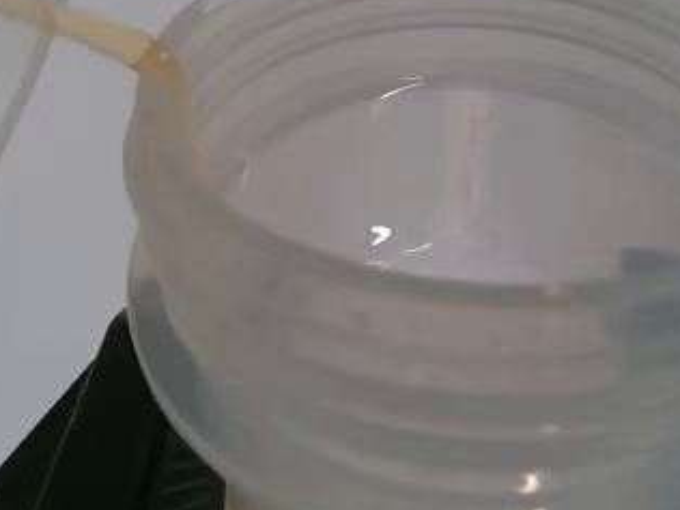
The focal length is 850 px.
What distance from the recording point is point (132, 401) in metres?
0.068

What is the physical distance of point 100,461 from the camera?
64 millimetres

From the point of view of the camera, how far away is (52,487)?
0.063m

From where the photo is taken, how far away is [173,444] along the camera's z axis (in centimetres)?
6.7
